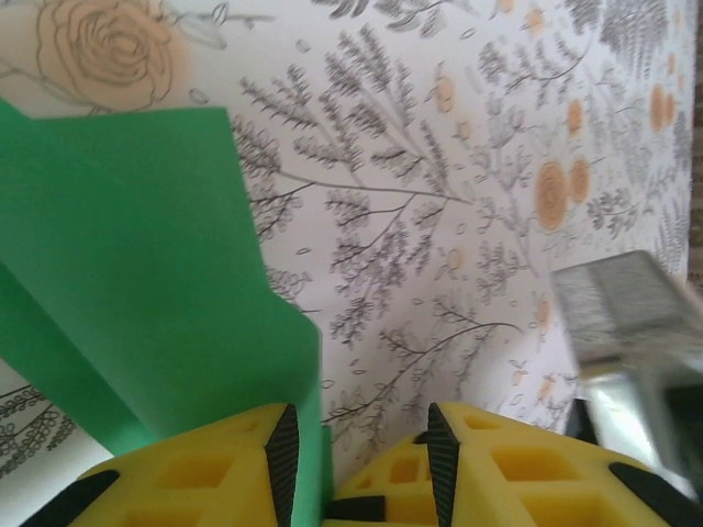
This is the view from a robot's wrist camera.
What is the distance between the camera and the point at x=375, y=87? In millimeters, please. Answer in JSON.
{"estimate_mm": 146}
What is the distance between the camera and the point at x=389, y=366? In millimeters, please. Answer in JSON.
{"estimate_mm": 161}
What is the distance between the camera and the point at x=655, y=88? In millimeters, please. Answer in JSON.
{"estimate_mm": 358}
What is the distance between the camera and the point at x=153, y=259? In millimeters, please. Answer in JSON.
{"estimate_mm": 79}
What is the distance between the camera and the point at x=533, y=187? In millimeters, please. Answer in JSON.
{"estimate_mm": 226}
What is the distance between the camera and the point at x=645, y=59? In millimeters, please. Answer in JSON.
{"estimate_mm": 336}
